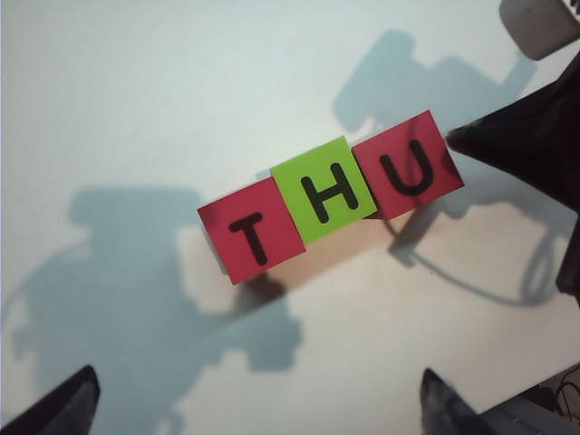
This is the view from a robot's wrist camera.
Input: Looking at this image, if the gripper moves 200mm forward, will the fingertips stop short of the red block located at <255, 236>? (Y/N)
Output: N
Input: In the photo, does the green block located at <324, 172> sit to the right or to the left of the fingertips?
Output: right
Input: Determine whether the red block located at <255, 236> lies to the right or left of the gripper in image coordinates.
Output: left
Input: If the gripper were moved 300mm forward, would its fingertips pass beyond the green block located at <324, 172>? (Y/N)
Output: Y
